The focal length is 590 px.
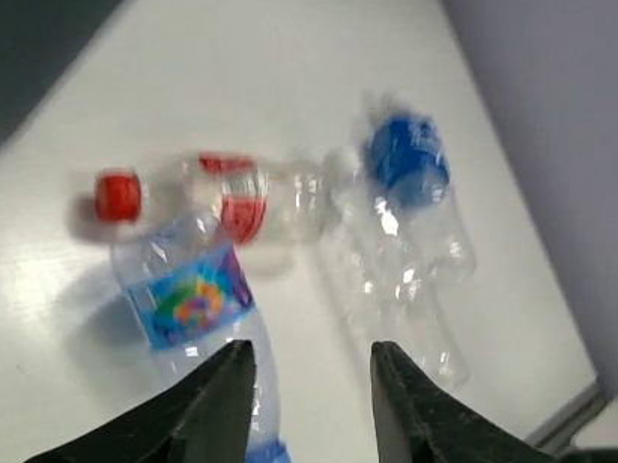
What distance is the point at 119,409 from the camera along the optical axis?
313 mm

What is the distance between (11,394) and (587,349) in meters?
0.702

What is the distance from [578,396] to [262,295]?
46.9 centimetres

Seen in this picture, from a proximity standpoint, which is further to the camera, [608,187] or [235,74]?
[608,187]

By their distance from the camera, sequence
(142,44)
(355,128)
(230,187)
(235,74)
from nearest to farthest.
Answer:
(230,187)
(142,44)
(235,74)
(355,128)

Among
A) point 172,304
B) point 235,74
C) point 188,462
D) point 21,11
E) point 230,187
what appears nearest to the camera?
point 188,462

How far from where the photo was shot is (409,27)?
0.744 m

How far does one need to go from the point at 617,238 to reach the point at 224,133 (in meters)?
0.560

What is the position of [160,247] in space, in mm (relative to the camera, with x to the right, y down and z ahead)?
(-76, 8, 305)

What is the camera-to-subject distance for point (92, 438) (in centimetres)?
8.5

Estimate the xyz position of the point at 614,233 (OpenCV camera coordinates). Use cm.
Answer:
(40.0, 0.3, 75.4)

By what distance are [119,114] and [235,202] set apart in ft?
0.350

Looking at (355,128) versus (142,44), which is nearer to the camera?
(142,44)

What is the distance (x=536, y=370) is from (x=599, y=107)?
0.363 m

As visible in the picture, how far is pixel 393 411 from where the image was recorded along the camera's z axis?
97 mm

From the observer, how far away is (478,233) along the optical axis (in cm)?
66.3

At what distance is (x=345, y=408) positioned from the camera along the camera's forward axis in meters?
0.422

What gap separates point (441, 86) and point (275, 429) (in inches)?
21.04

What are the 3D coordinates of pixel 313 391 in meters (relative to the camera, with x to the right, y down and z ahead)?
(0.003, 0.113, 0.409)

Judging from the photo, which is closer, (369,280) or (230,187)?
(230,187)

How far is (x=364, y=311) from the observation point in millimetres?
473

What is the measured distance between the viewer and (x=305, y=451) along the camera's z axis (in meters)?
0.383

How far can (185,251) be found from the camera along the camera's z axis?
12.09 inches
